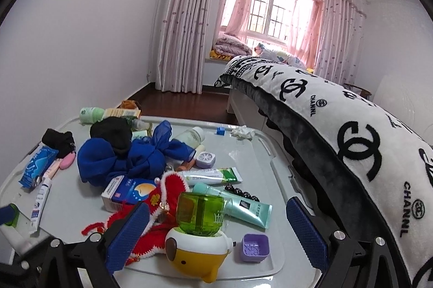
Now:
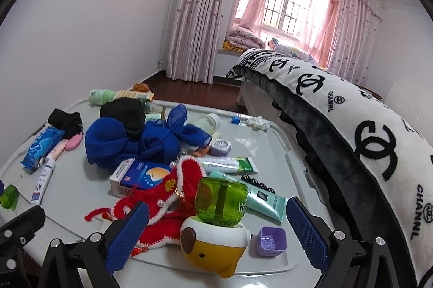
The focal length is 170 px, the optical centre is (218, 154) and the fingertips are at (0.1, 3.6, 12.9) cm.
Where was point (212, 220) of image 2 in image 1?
[193, 230]
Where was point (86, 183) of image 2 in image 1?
[81, 200]
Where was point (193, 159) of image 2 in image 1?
[176, 174]
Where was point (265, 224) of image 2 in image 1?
[248, 232]
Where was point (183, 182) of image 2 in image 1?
[166, 196]
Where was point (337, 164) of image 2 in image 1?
[322, 168]
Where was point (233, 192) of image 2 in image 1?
[211, 205]
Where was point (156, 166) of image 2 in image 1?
[143, 182]
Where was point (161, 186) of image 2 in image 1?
[147, 200]
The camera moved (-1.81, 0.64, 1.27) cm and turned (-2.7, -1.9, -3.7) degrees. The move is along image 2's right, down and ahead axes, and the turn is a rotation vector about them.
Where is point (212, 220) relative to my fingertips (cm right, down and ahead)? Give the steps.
In image 1: (193, 230)
Lens distortion: too large to triangulate
Estimated depth ~ 13.2 cm
Right of the camera ~ -0.4 cm
Down from the camera ~ 5.4 cm
From the fingertips = (right, down, depth) - fingertips = (-0.4, 5.4, 13.2) - (0.1, 3.6, 12.9) = (-0.5, 1.8, 0.3) cm
Would the fingertips close on that exact spot? maybe
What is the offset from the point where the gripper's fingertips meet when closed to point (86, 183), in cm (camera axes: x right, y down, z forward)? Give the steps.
In image 1: (81, 200)
Lens distortion: too large to triangulate
Estimated depth ~ 19.4 cm
Right of the camera ~ -19.7 cm
Down from the camera ~ 4.3 cm
From the fingertips = (right, down, depth) - fingertips = (-19.7, 4.3, 19.4) - (0.1, 3.6, 12.9) = (-19.8, 0.7, 6.5) cm
Would the fingertips close on that exact spot? no
